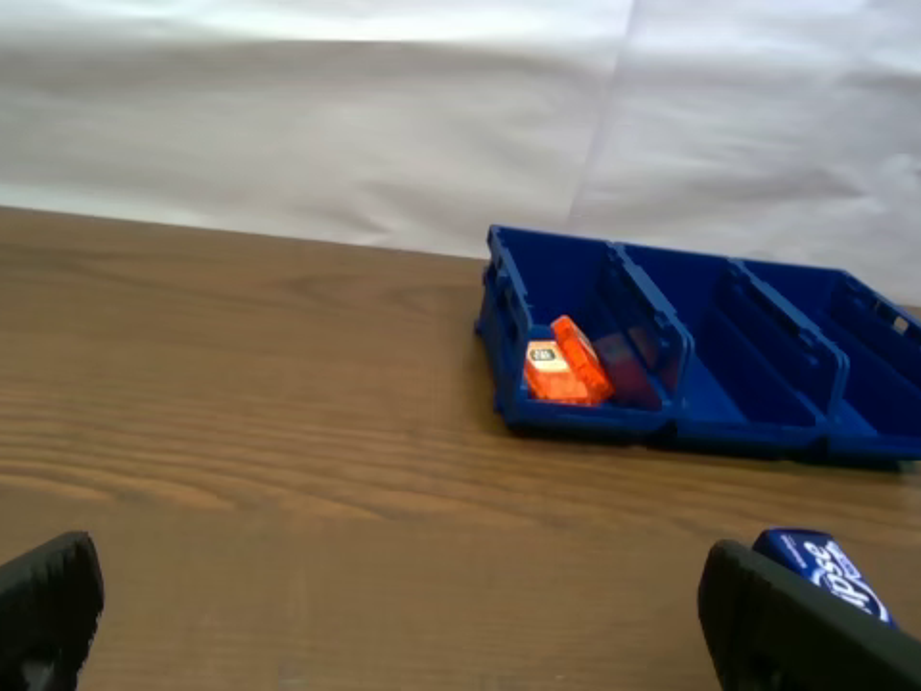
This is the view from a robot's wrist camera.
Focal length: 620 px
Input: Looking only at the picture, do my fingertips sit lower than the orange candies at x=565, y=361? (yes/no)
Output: yes
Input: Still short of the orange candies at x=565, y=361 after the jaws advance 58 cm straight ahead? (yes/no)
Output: no
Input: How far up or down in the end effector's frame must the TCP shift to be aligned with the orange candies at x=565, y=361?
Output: down by 12.1 cm
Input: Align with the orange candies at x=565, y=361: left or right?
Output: right
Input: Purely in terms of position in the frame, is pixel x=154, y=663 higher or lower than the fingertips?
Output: lower
